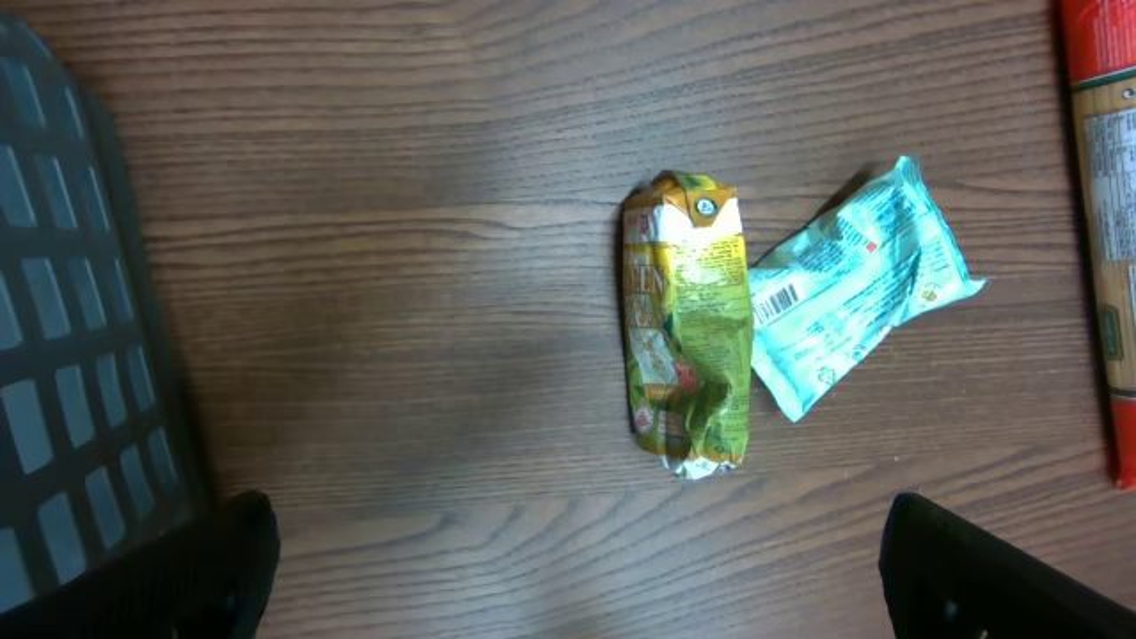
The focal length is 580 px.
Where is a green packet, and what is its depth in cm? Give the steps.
Pixel: (687, 318)
Endpoints: (679, 172), (696, 478)
Span in pixels = sqrt((696 - 679)^2 + (478 - 172)^2) = 306 px
Physical span: about 14.5 cm
Distance from the camera = focal length * physical span / span in pixels = 580 * 14.5 / 306 = 27.5 cm
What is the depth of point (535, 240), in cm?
29.6
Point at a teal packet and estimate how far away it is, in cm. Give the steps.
Pixel: (870, 268)
Endpoints: (808, 228), (885, 337)
Span in pixels = sqrt((885 - 808)^2 + (337 - 228)^2) = 133 px
Physical span: about 7.0 cm
Distance from the camera = focal length * physical span / span in pixels = 580 * 7.0 / 133 = 30.5 cm
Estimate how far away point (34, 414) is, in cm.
17.0
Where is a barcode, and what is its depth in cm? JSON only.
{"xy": [783, 300], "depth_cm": 29.4}
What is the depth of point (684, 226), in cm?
25.3
